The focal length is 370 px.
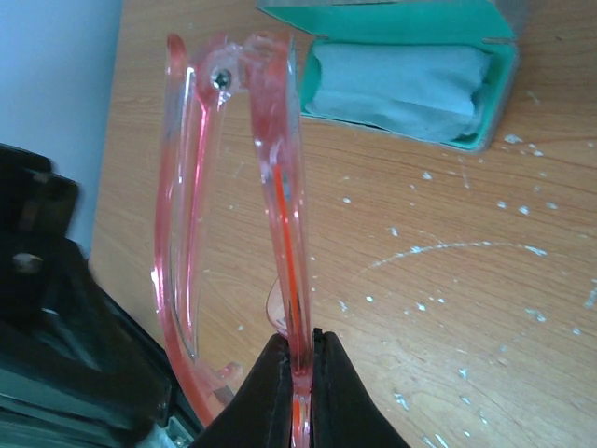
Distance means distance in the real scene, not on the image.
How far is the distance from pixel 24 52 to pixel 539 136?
0.72 m

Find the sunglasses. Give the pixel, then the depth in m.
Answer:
(280, 187), 0.084 m

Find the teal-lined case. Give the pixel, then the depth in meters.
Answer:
(499, 93), 0.215 meters

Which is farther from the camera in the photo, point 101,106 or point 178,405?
point 101,106

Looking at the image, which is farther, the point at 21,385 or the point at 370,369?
the point at 370,369

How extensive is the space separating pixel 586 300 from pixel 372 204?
14.3 cm

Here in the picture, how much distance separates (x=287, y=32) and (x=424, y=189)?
0.21 m

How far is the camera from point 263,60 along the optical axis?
0.06 meters

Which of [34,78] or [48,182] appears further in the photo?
[34,78]

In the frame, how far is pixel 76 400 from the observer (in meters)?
0.09

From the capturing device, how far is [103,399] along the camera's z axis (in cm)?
8.6

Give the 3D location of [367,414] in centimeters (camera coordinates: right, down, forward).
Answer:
(1.1, 3.0, 5.7)

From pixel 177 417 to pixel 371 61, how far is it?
0.43 m

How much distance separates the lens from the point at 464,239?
23.8 cm

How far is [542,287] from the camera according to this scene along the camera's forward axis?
0.21m

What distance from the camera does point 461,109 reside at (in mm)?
232

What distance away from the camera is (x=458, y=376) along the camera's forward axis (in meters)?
0.24

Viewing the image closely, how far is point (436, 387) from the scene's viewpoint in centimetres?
24.7

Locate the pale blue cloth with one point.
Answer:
(401,84)

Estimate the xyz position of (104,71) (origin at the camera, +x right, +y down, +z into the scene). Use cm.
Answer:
(-35.3, -27.6, 66.1)
